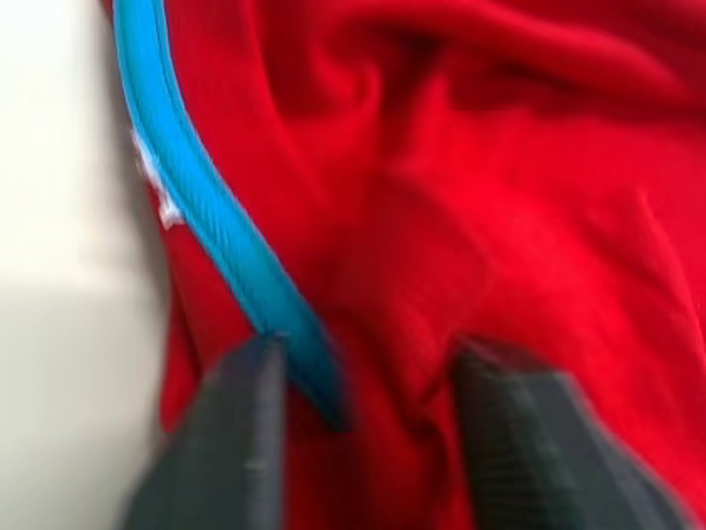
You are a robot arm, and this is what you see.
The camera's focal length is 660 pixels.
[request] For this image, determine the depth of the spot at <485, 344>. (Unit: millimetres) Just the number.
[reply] 87
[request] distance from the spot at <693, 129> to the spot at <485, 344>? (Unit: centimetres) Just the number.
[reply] 11.5
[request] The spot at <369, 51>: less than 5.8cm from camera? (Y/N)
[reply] N
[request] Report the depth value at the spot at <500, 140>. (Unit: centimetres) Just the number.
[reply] 14.8
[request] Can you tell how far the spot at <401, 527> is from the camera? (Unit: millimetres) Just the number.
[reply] 85
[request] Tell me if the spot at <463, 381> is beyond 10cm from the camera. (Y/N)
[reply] N
